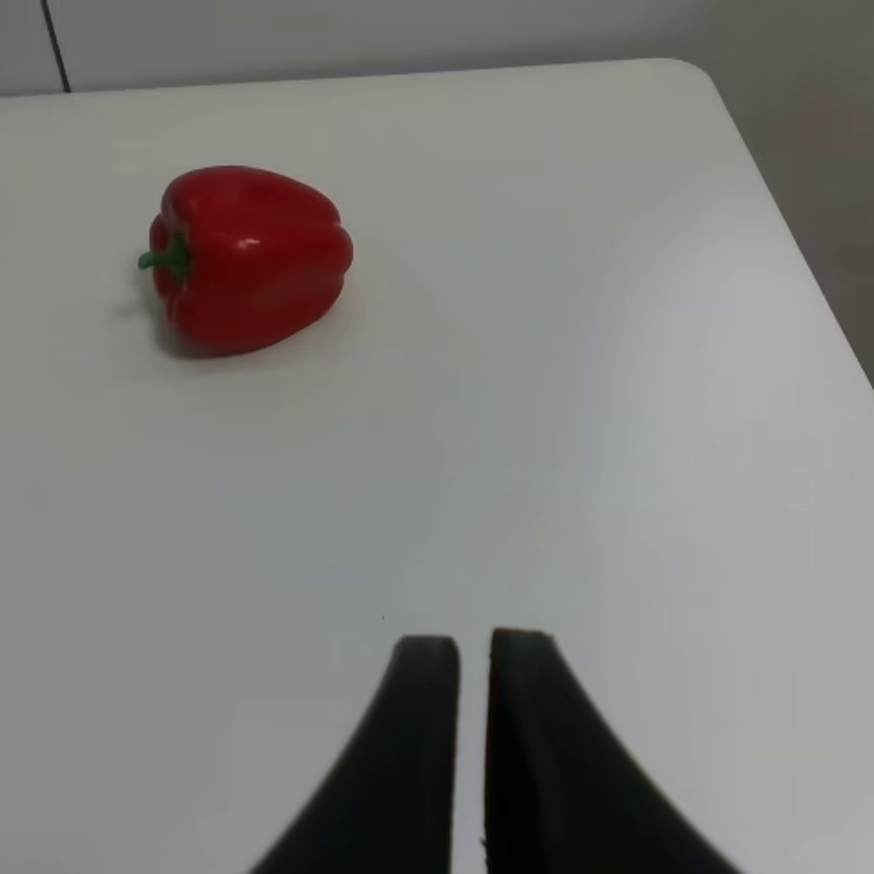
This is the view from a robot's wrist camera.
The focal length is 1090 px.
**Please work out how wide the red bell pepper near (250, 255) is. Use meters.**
approximately 0.091 meters

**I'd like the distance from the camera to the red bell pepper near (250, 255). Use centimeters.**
approximately 48.3 centimeters

